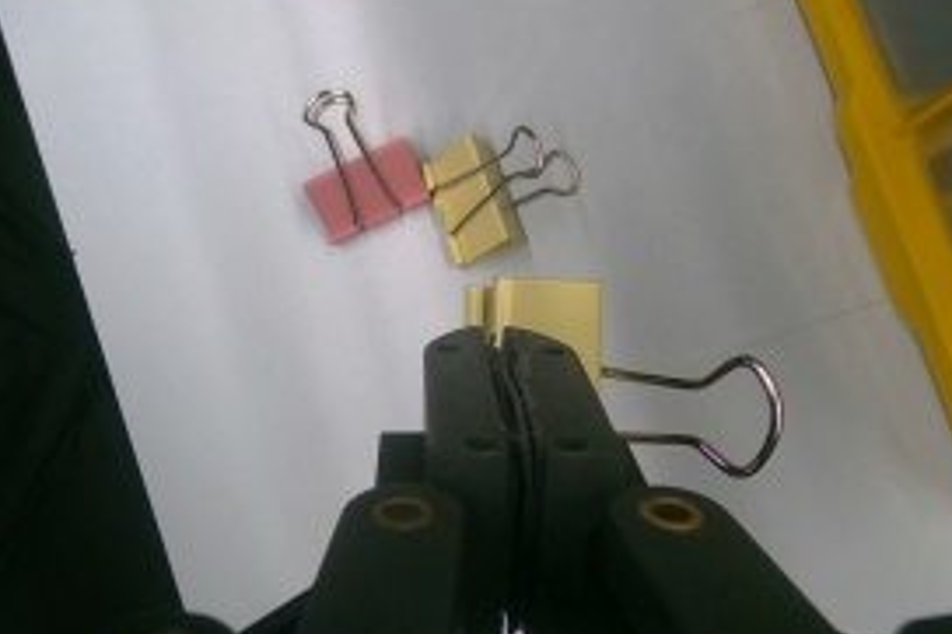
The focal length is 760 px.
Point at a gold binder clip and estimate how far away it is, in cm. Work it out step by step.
Pixel: (467, 180)
Edge pixels: (435, 213), (567, 155)
Apparent size = √((567 − 435)² + (213 − 155)²) = 144 px
Physical size ≈ 5.5 cm
Distance from the camera = focal length × physical size ÷ apparent size = 760 × 5.5 ÷ 144 = 29.0 cm
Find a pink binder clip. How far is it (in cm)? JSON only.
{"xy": [369, 190], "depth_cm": 28.1}
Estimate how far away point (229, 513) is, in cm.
29.8
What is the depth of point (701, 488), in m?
0.282
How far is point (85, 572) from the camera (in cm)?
37.8
